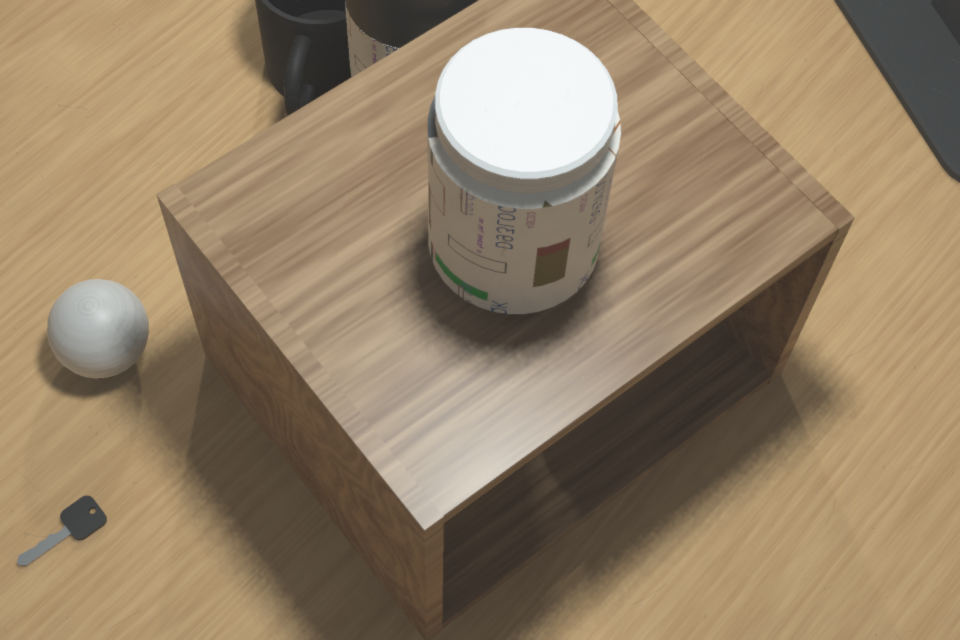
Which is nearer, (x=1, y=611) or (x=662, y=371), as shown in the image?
(x=1, y=611)

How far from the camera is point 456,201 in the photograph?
2.127 feet

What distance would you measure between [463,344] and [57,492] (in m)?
0.288

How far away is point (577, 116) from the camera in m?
0.629

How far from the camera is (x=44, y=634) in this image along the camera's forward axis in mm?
829

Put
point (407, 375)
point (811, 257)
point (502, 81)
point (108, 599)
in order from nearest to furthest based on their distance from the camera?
point (502, 81)
point (407, 375)
point (811, 257)
point (108, 599)

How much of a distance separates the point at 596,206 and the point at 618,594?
0.275 metres

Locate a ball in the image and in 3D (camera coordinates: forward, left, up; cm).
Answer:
[97, 328], at (85.4, 21.2, -0.5)

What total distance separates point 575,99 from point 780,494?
33.6cm

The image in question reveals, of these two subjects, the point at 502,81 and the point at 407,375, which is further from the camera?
the point at 407,375

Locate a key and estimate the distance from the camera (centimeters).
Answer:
(73, 526), 85.4 centimeters

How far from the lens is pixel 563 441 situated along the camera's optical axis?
0.877m

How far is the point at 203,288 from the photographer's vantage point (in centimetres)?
78.5

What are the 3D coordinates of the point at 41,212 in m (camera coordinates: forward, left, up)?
(0.949, 0.270, 0.066)

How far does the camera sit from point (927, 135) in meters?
0.982

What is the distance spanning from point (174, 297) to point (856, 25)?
0.479m

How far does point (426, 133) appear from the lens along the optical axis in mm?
767

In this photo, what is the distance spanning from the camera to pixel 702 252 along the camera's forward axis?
0.740m

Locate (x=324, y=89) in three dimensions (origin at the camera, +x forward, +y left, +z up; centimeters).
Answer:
(96.8, 9.8, 14.5)
